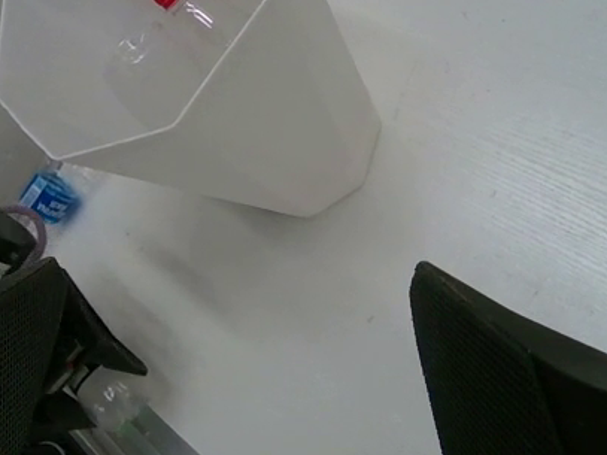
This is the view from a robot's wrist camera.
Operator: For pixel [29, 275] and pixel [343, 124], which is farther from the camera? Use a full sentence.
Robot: Between pixel [29, 275] and pixel [343, 124], the one lying at greater depth is pixel [343, 124].
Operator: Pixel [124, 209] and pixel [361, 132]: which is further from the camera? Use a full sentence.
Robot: Of pixel [124, 209] and pixel [361, 132], the one farther from the camera is pixel [124, 209].
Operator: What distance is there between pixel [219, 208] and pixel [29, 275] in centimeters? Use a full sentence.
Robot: The direct distance between pixel [219, 208] and pixel [29, 275] works out to 49.8 centimeters.
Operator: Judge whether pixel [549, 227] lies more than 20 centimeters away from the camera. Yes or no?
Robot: yes
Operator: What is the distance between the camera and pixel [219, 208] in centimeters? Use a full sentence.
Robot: Pixel [219, 208] appears at a camera distance of 62.3 centimeters.
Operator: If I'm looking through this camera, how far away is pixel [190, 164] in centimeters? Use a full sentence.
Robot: From where the picture was taken, pixel [190, 164] is about 35.9 centimeters away.
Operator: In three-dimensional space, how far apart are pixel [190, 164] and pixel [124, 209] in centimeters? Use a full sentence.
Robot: The Euclidean distance from pixel [190, 164] to pixel [124, 209] measures 34.8 centimeters.
